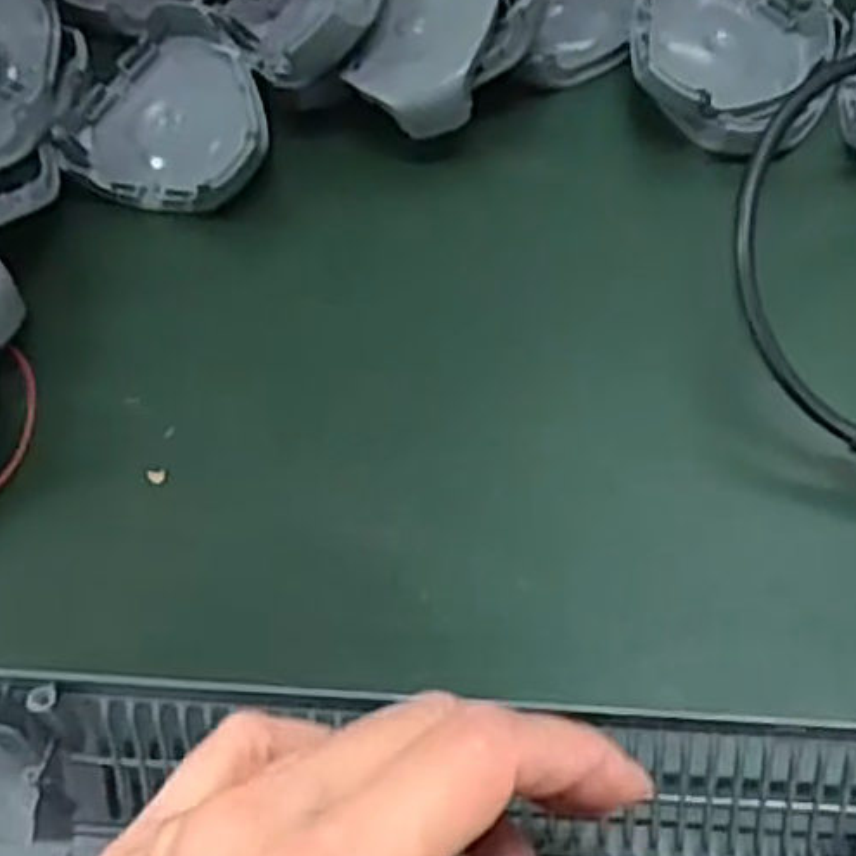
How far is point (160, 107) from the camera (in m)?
0.426
